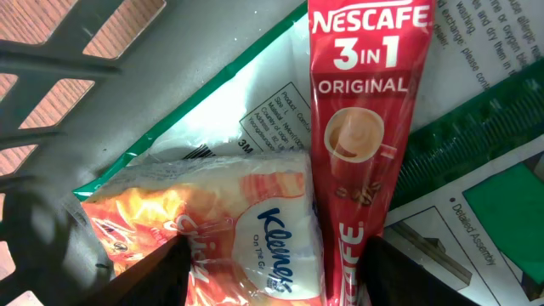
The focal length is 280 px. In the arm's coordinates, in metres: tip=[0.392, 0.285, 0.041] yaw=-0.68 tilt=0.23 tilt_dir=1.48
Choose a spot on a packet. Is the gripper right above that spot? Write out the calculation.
Packet: at (233, 201)
Going straight down, the gripper lands at: (271, 250)
Error right in the picture ≈ -0.010 m
Error up in the picture ≈ 0.023 m
Picture right, in the arm's axes = (cos(yaw), sin(yaw)) = (cos(-0.68), sin(-0.68)) = (0.778, -0.629)
Picture up, in the arm's axes = (-sin(yaw), cos(yaw)) = (0.629, 0.778)
Move = error right × picture right + error up × picture up = -0.010 × (0.778, -0.629) + 0.023 × (0.629, 0.778) = (0.007, 0.024) m
New position = tip + move = (0.392, 0.285) + (0.007, 0.024) = (0.399, 0.309) m
Length of the move = √(0.007² + 0.024²) = 0.025 m
Lined up (within 0.02 m)? 0.025 ≥ 0.02, so no
